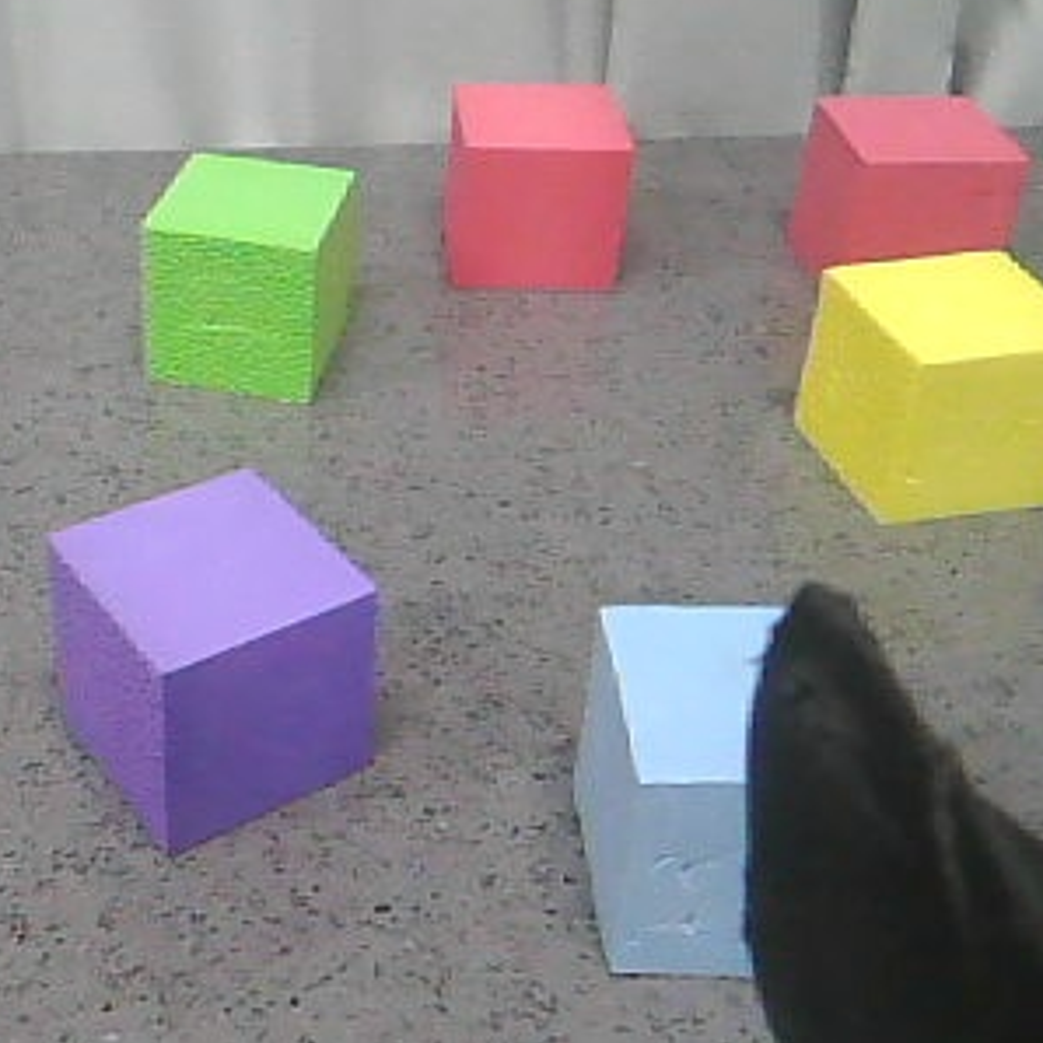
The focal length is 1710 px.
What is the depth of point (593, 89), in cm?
66.4
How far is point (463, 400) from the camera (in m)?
0.587
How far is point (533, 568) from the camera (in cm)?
51.1
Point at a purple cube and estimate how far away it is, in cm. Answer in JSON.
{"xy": [215, 624], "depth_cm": 39.5}
